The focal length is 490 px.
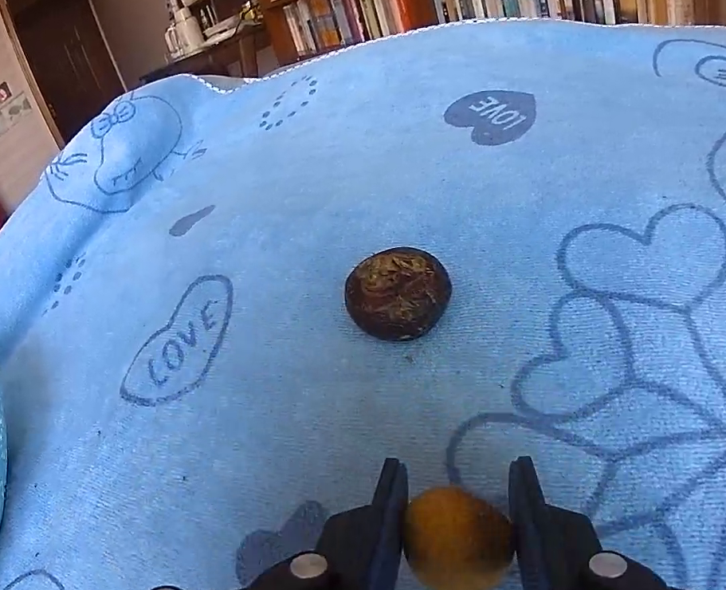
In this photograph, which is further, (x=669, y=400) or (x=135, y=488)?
(x=135, y=488)

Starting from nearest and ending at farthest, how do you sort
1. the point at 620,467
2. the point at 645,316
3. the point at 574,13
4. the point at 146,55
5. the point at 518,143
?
the point at 620,467
the point at 645,316
the point at 518,143
the point at 574,13
the point at 146,55

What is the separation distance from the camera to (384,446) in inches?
6.20

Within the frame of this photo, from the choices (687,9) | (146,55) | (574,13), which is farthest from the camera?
(146,55)

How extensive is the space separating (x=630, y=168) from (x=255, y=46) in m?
2.014

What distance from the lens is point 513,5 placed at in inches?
42.68

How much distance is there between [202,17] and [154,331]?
2.540 meters

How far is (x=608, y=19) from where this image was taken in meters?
0.917

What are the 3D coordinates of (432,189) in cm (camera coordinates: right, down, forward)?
(3.5, -5.6, 25.5)

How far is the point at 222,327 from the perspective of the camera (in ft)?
0.766

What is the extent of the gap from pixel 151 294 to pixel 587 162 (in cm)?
25.6

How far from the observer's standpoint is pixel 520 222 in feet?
0.693

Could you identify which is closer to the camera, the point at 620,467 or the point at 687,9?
the point at 620,467

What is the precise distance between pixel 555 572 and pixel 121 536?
174 mm

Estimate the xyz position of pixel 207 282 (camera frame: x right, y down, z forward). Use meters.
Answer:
(-0.086, -0.008, 0.263)

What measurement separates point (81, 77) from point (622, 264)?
5.981 m

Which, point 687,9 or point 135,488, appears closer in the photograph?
point 135,488

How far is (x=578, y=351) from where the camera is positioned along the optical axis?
0.511ft

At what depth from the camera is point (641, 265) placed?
0.168m

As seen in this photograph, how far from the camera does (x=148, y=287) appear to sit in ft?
0.937

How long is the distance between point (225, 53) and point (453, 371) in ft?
6.744

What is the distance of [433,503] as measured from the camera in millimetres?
100

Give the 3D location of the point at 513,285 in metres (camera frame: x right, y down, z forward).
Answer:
(0.059, -0.004, 0.187)
